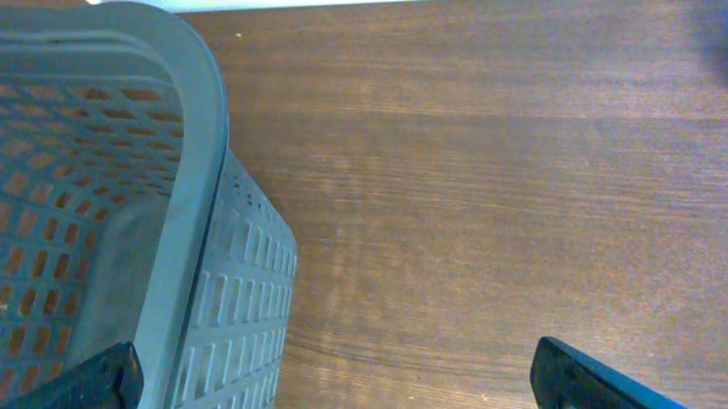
Is the grey perforated plastic basket at (121, 240) further left than the gripper is? Yes.
The grey perforated plastic basket at (121, 240) — depth in cm? It's about 45.2 centimetres away.
